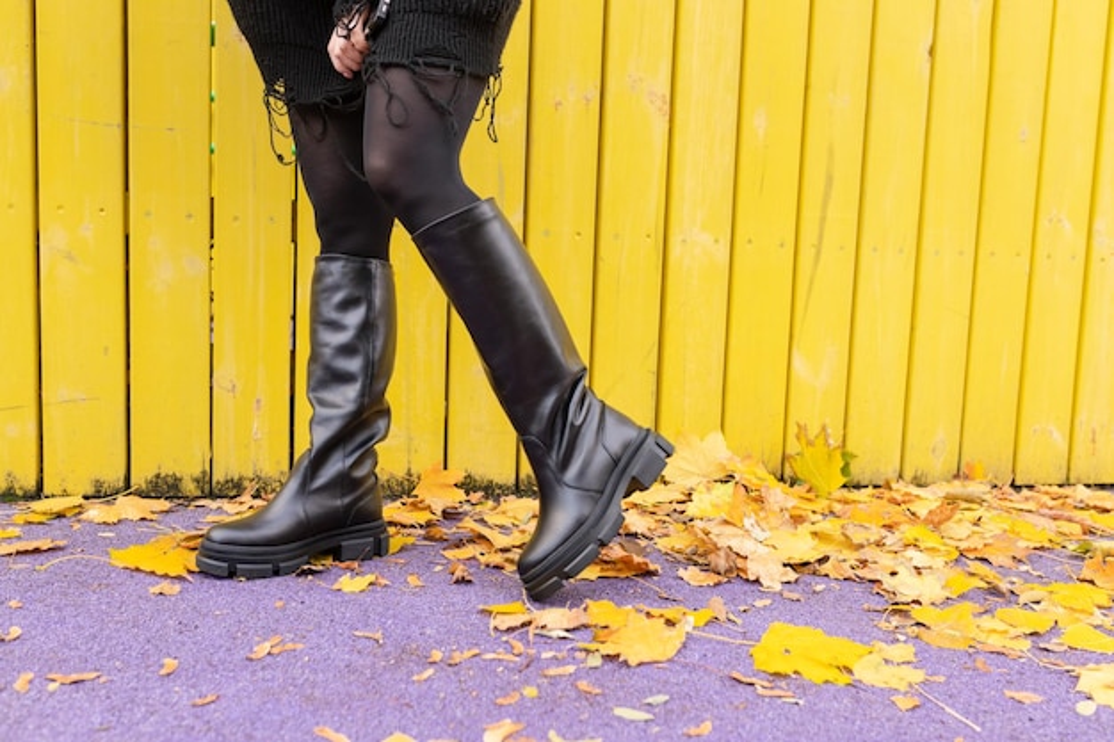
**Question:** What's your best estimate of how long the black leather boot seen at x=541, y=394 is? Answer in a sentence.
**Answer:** The maximum extent of the black leather boot seen at x=541, y=394 is roughly 0.41 m.

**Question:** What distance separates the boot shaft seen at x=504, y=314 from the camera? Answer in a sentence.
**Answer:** The boot shaft seen at x=504, y=314 sits 1.57 m from the camera.

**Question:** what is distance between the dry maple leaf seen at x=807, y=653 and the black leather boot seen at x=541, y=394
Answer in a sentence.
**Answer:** Between the dry maple leaf seen at x=807, y=653 and the black leather boot seen at x=541, y=394, the distance is 0.41 m.

